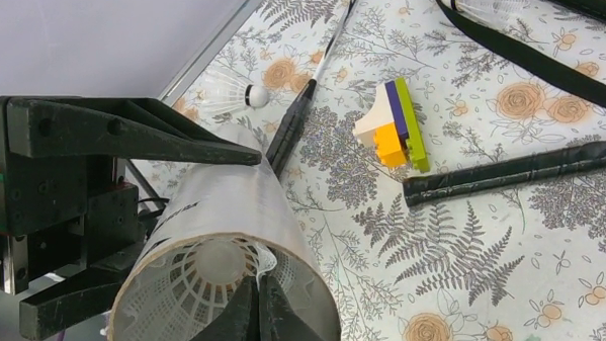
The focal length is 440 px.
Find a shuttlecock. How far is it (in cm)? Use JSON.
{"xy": [503, 7], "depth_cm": 44.5}
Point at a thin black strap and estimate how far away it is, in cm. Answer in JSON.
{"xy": [569, 80], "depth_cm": 39.2}
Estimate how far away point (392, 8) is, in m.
0.510
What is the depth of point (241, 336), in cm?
9.2
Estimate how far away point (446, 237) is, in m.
0.405
